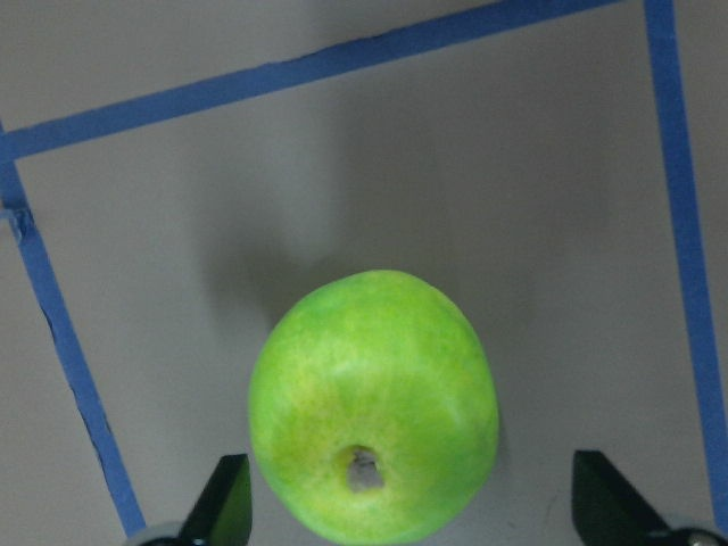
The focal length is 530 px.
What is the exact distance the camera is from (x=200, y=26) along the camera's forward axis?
0.174 meters

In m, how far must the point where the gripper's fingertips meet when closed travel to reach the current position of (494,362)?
0.057

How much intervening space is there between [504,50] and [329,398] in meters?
0.126

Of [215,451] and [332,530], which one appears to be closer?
[332,530]

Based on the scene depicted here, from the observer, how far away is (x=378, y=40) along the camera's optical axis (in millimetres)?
175

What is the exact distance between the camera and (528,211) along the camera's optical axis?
186mm

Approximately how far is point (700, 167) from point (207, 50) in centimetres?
17.3

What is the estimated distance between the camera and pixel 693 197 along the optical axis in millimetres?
185

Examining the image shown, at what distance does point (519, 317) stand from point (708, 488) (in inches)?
4.21

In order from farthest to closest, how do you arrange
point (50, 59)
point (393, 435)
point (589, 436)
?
1. point (589, 436)
2. point (50, 59)
3. point (393, 435)

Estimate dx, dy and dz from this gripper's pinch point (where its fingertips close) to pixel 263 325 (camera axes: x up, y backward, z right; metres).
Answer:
(0.039, -0.036, -0.051)

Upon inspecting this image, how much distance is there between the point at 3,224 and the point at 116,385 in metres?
0.071

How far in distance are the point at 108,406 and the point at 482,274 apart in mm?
151

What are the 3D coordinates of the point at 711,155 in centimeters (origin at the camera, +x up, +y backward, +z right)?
(4.2, -18.2, 11.9)

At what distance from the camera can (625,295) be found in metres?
0.193

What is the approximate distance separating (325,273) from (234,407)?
0.064 m

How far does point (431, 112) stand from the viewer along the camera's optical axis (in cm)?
17.9

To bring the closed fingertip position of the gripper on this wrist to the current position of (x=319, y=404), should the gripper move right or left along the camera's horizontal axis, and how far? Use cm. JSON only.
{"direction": "left", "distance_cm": 2.5}

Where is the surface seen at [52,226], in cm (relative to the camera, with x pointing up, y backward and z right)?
(1.7, -18.8, -11.2)

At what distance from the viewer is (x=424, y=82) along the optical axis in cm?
17.7

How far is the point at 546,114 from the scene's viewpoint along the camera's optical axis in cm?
17.9

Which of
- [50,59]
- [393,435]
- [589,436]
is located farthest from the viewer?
[589,436]

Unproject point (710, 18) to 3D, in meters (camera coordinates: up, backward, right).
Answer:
(0.085, -0.173, 0.113)

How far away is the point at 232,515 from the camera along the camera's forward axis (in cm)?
12.8

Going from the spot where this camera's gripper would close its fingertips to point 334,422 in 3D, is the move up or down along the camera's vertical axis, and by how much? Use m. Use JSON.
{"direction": "up", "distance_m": 0.018}

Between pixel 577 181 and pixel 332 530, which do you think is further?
pixel 577 181

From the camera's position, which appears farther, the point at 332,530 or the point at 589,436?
the point at 589,436
